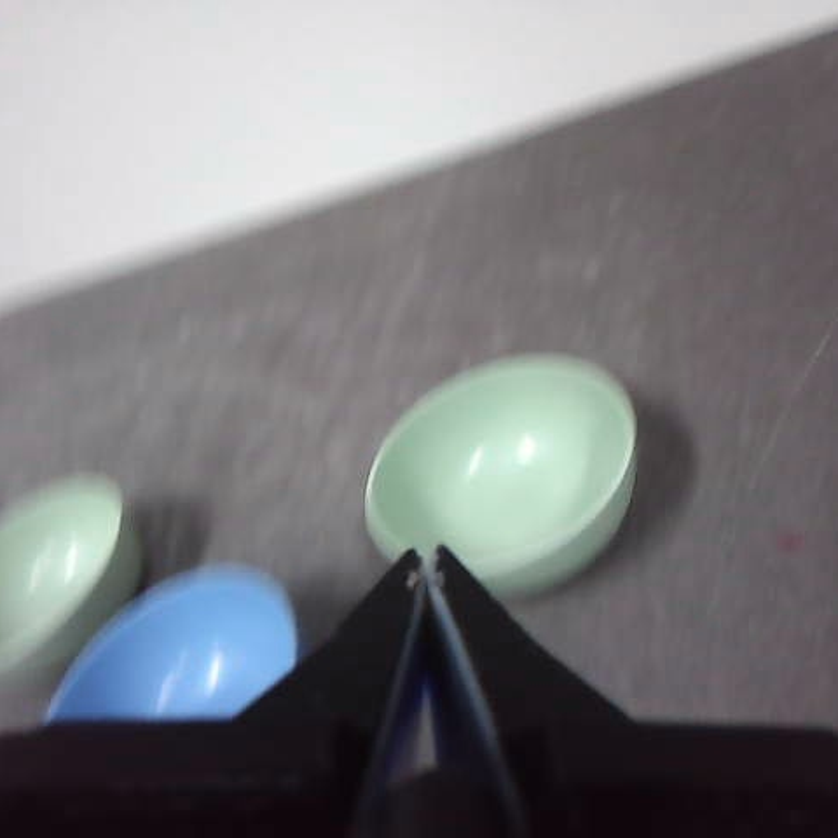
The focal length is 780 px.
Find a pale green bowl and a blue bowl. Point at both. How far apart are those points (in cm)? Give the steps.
Pale green bowl: pixel (508, 470), depth ≈ 43.8 cm
Blue bowl: pixel (206, 641), depth ≈ 42.0 cm
Difference in the image plane ≈ 18.6 cm
Depth difference = 43.8 − 42.0 = 1.8 cm
Distance = √(difference in the image plane² + depth difference²) = √(18.6² + 1.8²) = 18.7 cm
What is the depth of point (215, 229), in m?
0.868
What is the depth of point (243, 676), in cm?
41.4
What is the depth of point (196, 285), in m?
0.811
